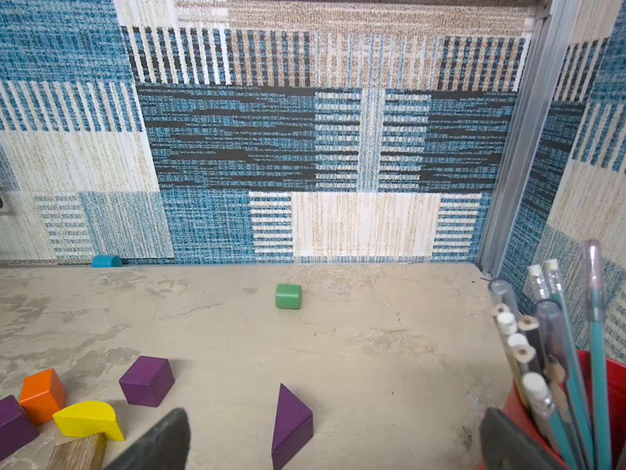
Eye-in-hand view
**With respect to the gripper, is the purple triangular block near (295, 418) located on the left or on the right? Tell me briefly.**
For the purple triangular block near (295, 418), it's left.

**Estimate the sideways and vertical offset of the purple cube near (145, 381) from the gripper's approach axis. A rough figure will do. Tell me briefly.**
The gripper should go 170mm to the left and 118mm down.

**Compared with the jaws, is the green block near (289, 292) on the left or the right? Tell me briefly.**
It's left for the green block near (289, 292).

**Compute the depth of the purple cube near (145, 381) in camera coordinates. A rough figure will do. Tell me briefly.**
The camera is 263mm from the purple cube near (145, 381).

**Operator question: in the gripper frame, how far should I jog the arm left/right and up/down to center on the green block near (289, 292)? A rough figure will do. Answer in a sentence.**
It's 63mm to the left and 117mm down in the gripper's frame.

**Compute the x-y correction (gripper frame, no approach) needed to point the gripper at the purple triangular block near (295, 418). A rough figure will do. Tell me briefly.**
The gripper should go 34mm to the left and 122mm down.

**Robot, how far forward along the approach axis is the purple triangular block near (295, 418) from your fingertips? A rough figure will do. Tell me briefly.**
Approximately 96mm.

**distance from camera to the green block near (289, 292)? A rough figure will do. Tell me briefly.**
Its depth is about 386mm.

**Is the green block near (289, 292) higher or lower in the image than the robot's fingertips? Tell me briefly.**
In the image, the green block near (289, 292) appears higher than the robot's fingertips.

